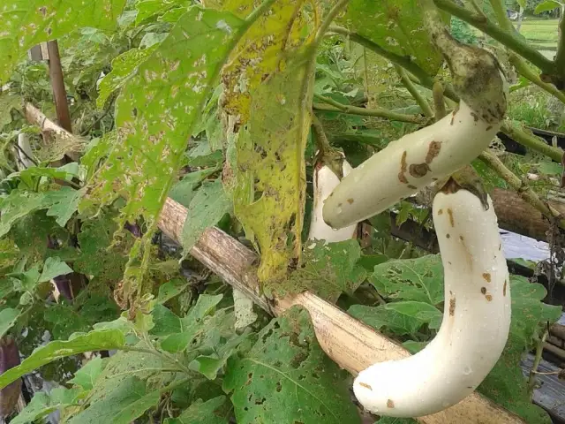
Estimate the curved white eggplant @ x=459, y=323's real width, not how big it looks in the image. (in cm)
4.6 cm

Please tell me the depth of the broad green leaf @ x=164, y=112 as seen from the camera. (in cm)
63.2 cm

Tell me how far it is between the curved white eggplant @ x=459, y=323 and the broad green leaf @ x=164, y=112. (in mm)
249 mm

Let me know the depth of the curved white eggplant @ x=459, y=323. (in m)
0.626 m

